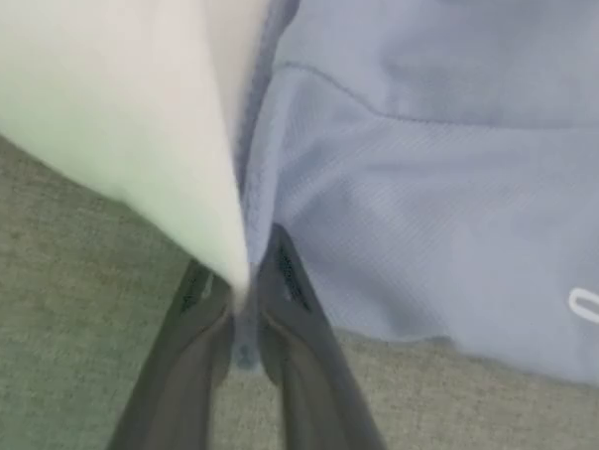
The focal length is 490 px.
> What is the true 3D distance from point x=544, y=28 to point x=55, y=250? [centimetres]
13.1
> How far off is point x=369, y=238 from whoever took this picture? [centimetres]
11.3
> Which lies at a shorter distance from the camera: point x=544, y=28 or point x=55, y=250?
point x=55, y=250
